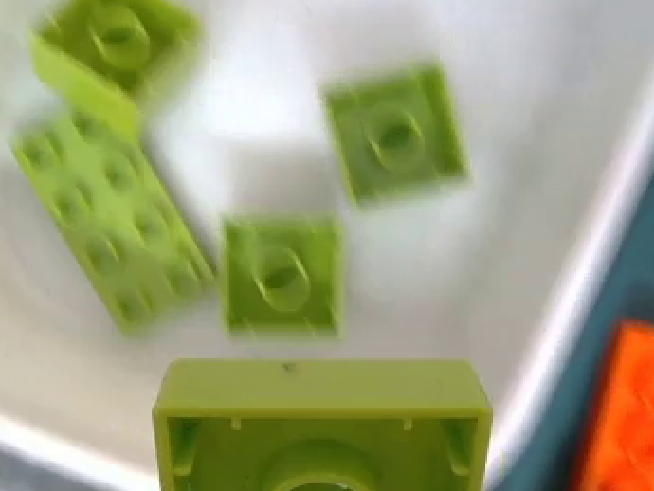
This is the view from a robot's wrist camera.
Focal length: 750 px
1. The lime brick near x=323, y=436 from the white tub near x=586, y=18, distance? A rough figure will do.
0.16m
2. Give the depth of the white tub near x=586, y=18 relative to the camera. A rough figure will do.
0.20m
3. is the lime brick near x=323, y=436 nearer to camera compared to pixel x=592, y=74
yes
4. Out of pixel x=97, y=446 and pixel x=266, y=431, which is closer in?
pixel x=266, y=431
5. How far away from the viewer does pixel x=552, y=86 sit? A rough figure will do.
0.20m
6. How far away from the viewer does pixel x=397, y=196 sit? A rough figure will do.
0.19m
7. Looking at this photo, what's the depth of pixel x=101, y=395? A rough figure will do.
0.19m
